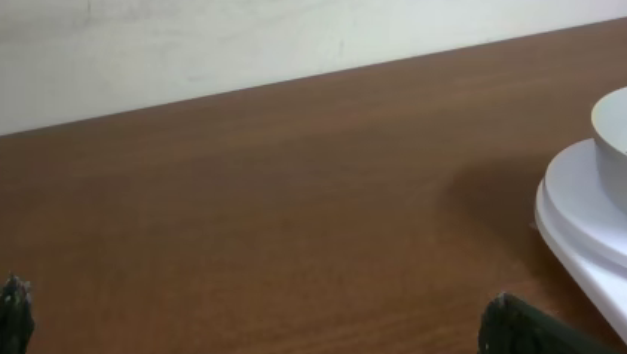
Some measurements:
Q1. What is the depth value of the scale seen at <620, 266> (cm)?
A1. 28.3 cm

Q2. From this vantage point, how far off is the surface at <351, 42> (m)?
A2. 0.613 m

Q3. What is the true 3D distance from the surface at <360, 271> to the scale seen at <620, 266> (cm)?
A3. 14.6 cm

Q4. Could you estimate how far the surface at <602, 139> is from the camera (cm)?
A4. 28.5 cm

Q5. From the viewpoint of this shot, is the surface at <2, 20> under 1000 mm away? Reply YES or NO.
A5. YES

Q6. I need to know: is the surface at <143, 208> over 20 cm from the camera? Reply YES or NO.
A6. YES

